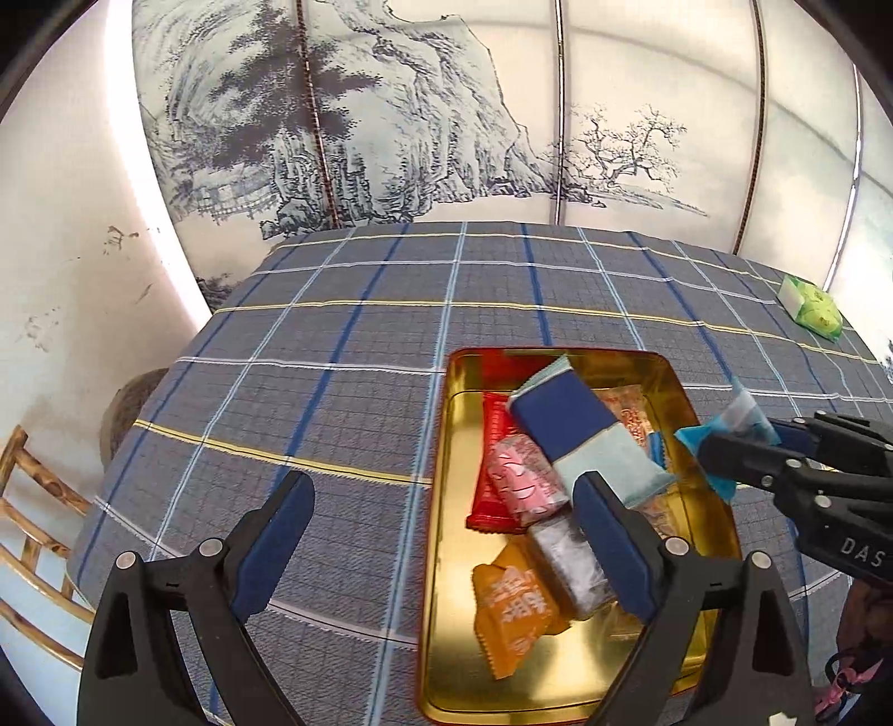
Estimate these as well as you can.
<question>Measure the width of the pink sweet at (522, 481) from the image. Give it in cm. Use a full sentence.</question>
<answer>The pink sweet at (522, 481) is approximately 3.3 centimetres in width.</answer>
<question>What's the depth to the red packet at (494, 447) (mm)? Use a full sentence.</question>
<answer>Seen from the camera, the red packet at (494, 447) lies at a depth of 194 millimetres.</answer>
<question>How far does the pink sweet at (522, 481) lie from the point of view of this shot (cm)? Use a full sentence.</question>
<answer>The distance between the lens and the pink sweet at (522, 481) is 17.9 centimetres.</answer>
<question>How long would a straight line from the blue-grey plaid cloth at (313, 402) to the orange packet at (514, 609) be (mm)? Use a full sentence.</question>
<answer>A straight line from the blue-grey plaid cloth at (313, 402) to the orange packet at (514, 609) would be 232 millimetres long.</answer>
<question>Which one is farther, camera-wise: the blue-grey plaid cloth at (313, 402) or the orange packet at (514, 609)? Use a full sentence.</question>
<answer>Of the two, the blue-grey plaid cloth at (313, 402) and the orange packet at (514, 609), the farther is the blue-grey plaid cloth.</answer>
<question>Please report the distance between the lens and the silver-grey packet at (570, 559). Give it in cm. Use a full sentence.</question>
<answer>Seen from the camera, the silver-grey packet at (570, 559) lies at a depth of 15.6 centimetres.</answer>
